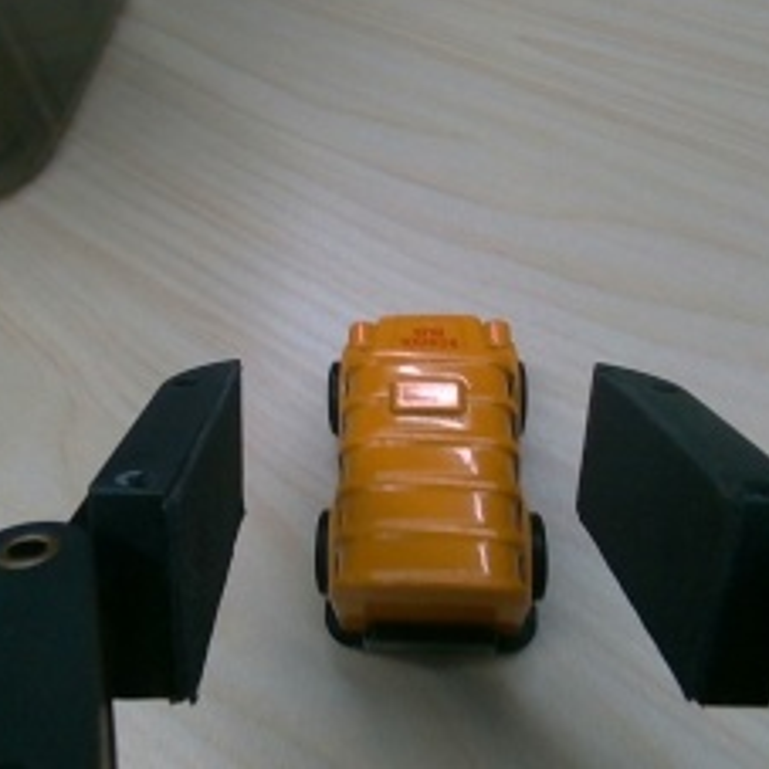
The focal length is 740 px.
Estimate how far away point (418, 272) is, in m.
0.182
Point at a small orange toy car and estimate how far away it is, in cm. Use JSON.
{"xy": [428, 560], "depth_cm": 11.4}
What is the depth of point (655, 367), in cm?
16.3
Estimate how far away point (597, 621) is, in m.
0.136
